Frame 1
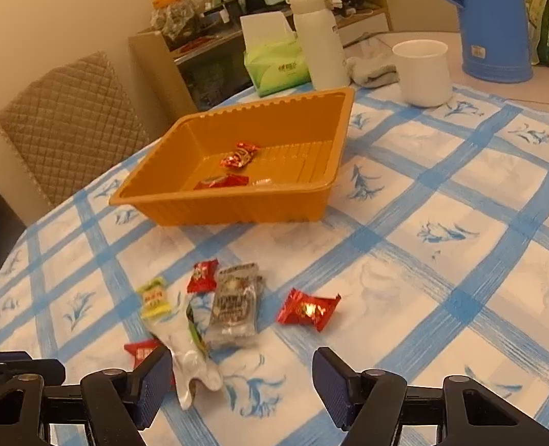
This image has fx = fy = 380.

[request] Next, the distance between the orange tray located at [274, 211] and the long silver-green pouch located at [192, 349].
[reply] 0.168 m.
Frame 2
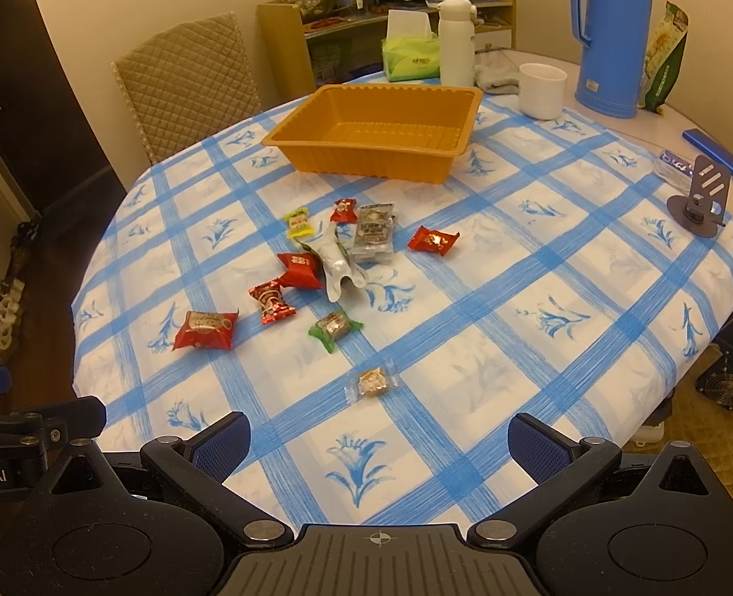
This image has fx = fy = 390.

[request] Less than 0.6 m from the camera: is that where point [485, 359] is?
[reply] Yes.
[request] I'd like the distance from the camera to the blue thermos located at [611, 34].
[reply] 0.487 m.
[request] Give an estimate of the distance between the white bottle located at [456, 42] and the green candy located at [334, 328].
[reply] 0.597 m.
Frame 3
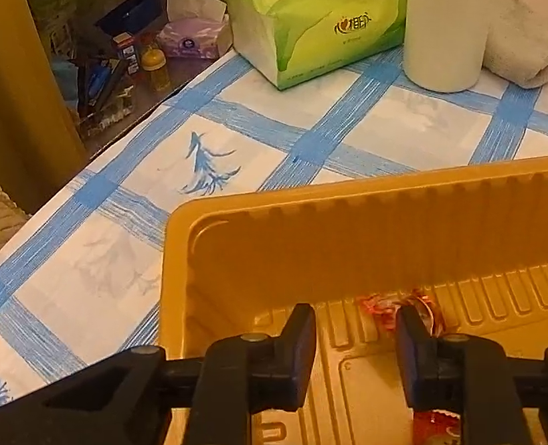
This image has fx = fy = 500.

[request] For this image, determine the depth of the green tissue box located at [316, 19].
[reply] 0.368 m.
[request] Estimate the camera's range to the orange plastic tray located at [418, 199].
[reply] 0.237 m.
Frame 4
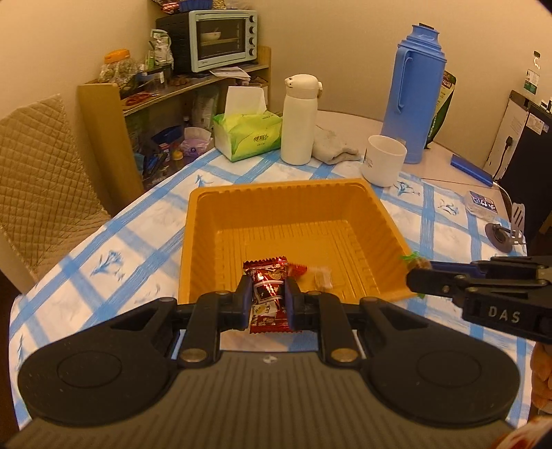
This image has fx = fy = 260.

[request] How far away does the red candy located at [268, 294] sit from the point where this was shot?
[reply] 0.150 m.
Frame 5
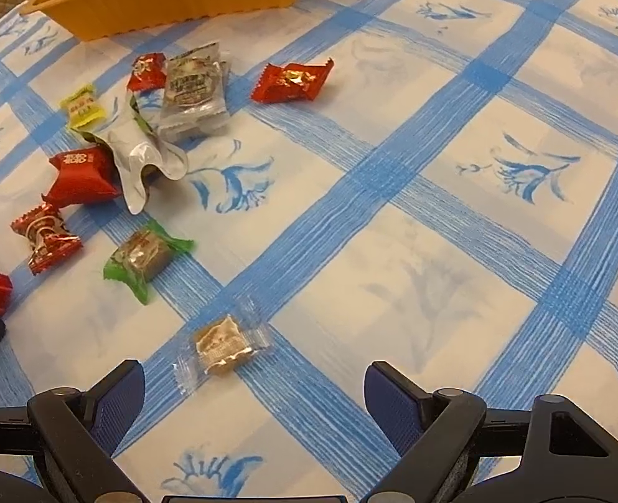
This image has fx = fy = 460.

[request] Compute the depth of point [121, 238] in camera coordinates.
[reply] 0.250 m.
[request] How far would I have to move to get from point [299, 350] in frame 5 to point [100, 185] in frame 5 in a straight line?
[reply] 0.148 m.
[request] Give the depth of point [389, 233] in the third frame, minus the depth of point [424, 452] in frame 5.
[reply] 0.177 m.
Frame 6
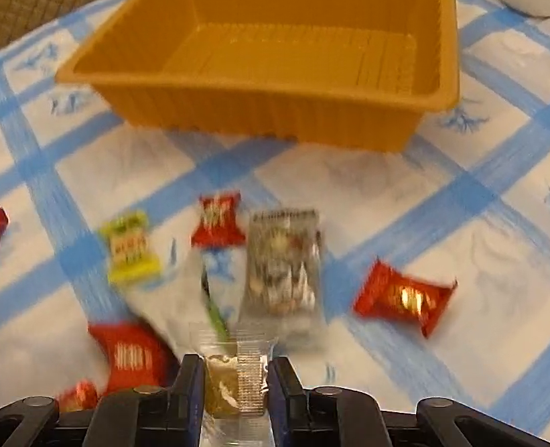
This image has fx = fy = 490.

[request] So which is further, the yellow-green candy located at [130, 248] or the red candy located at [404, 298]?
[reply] The yellow-green candy.
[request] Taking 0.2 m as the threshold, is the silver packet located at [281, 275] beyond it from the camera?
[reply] Yes.
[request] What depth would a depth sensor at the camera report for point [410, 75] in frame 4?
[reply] 0.449 m.
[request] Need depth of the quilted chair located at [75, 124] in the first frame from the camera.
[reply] 1.121 m.
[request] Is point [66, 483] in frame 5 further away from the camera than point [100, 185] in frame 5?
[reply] No.
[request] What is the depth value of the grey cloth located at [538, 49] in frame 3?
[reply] 0.365 m.
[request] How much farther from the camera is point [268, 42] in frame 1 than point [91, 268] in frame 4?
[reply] 0.354 m.
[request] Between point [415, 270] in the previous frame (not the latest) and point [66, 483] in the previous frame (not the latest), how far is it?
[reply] 0.180 m.
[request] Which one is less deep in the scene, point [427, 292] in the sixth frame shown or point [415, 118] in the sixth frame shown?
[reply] Point [427, 292] in the sixth frame shown.
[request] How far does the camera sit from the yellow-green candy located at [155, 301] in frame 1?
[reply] 0.363 m.
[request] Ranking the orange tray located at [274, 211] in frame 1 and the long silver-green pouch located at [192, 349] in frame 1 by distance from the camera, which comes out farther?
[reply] The orange tray.
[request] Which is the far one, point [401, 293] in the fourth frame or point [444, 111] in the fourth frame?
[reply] Point [444, 111] in the fourth frame.
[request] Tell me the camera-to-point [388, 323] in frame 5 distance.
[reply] 0.203 m.
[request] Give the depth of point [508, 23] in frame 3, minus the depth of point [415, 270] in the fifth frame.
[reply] 0.190 m.
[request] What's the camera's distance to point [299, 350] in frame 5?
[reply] 0.203 m.
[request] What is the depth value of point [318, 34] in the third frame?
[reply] 0.376 m.
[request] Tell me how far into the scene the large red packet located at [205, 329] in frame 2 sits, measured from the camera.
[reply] 0.363 m.
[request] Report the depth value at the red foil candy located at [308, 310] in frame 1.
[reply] 0.296 m.
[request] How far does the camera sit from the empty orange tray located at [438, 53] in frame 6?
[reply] 0.302 m.
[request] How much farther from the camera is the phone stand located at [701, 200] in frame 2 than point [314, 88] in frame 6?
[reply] 0.079 m.
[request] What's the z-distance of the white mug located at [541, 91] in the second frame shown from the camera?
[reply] 0.540 m.
